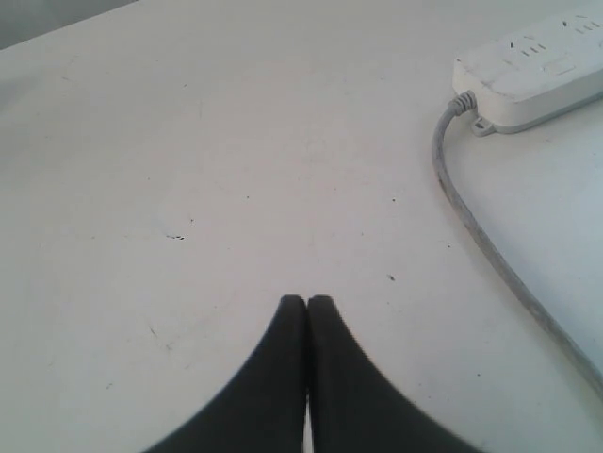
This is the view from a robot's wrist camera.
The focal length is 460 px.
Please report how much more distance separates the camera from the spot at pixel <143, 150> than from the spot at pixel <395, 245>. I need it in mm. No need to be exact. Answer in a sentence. From the camera, the spot at pixel <143, 150> is more distant than the spot at pixel <395, 245> by 122 millimetres.
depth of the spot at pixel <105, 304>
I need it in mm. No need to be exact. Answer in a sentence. The spot at pixel <105, 304> is at a depth of 284 millimetres.
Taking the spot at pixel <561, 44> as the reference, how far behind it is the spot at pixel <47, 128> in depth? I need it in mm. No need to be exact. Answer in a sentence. Taking the spot at pixel <561, 44> as the reference, the spot at pixel <47, 128> is farther away by 138 millimetres.
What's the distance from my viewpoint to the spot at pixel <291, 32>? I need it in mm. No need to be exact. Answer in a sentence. Relative to the camera, the spot at pixel <291, 32> sits at a depth of 471 millimetres.
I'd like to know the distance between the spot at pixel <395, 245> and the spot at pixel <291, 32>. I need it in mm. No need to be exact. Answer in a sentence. Going straight from the spot at pixel <395, 245> to the spot at pixel <291, 32> covers 292 millimetres.
